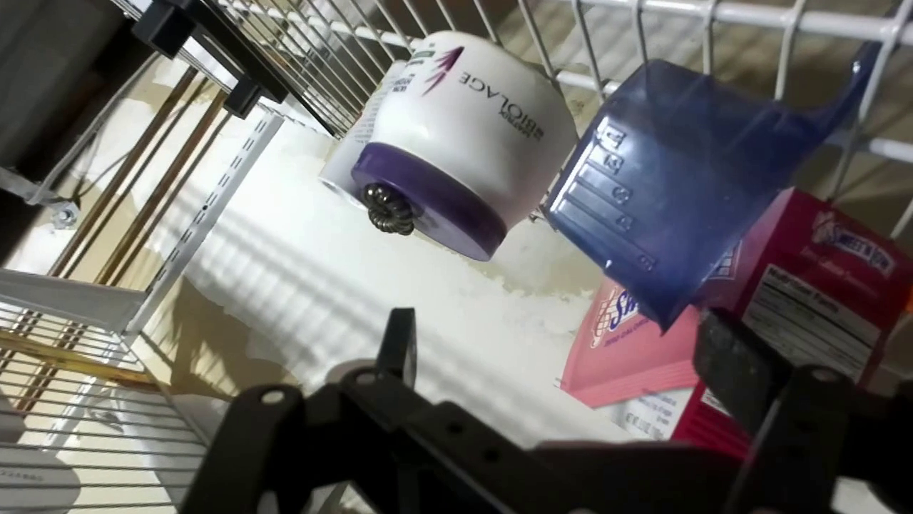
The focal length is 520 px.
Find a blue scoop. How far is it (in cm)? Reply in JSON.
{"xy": [685, 171], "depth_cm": 18.5}
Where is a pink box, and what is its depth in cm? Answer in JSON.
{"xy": [842, 235], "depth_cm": 21.8}
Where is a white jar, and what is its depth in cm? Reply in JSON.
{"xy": [471, 128], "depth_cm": 24.6}
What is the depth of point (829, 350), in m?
0.214
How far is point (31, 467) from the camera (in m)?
0.403
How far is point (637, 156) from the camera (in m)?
0.191
